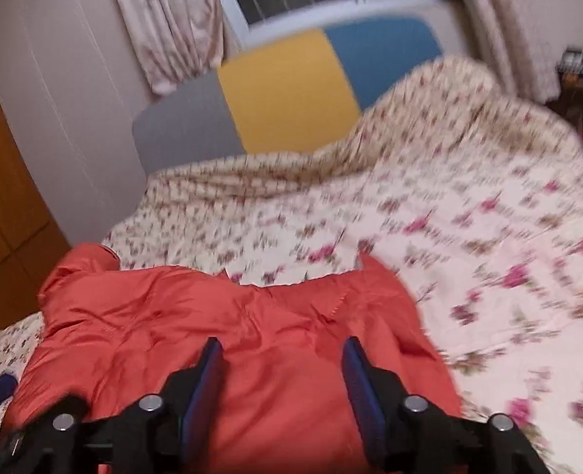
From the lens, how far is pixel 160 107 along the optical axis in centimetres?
98.6

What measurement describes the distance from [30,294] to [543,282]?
6.129 feet

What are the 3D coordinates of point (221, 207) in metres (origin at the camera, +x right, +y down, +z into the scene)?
(-0.228, -0.099, 0.984)

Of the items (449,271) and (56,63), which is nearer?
(449,271)

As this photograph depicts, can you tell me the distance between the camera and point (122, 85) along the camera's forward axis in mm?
1152

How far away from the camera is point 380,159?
91.3cm

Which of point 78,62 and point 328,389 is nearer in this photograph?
point 328,389

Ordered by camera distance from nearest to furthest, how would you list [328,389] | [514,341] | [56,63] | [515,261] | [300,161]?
1. [328,389]
2. [514,341]
3. [515,261]
4. [300,161]
5. [56,63]

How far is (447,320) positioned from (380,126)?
828 millimetres

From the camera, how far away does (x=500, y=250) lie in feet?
0.750

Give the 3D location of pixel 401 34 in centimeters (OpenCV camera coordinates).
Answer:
(38.8, -72.5, 86.1)

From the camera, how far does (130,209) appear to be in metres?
1.480

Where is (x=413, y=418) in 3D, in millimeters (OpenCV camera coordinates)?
(33, 47, 66)

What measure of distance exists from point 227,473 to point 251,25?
58.86 inches

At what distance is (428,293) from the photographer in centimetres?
21.9

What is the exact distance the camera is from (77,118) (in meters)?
1.218

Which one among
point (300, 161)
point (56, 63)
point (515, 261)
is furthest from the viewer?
point (56, 63)

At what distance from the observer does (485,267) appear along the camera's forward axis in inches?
8.58

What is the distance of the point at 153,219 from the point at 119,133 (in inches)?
28.50

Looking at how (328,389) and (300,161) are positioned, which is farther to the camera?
(300,161)

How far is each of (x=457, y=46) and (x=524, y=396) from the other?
1447 mm

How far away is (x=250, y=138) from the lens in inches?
37.67

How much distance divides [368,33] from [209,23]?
57.6 cm
